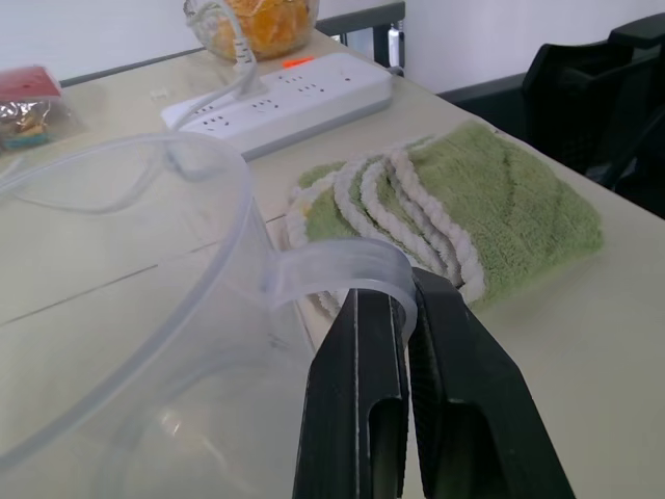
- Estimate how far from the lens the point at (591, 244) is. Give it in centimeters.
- 20.6 cm
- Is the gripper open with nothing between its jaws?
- No, it's holding something.
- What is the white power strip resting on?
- The white power strip is resting on the pale tabletop.
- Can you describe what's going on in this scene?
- A black gripper is holding a translucent plastic container by its handle or tab above a light-coloured table. Behind it are a folded green cloth with white stripes, a white power strip with a plug in it, a clear container of orange contents and a clear bag with a red top. Part of a black chair shows at the right.
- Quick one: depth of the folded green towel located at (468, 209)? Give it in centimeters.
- 22.0 cm
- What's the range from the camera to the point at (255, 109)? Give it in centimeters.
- 32.5 cm
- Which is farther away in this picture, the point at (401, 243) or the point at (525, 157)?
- the point at (525, 157)
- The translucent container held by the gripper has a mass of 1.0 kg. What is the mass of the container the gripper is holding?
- The container's mass is 1.0 kg.
